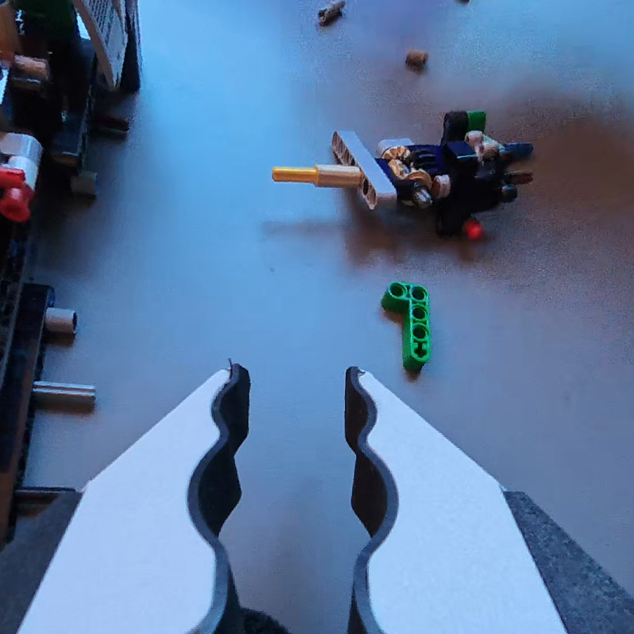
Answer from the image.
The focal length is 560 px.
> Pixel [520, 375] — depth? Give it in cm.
Around 20.9 centimetres.
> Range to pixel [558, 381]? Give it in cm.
Around 21.1 centimetres.
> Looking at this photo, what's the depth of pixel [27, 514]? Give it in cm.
Around 14.5 centimetres.
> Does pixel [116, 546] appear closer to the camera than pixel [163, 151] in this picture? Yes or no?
Yes.
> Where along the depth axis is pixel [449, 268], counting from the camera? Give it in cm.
Around 23.0 centimetres.
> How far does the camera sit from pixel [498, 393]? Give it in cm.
Around 20.3 centimetres.
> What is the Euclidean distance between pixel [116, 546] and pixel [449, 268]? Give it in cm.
Around 17.9 centimetres.
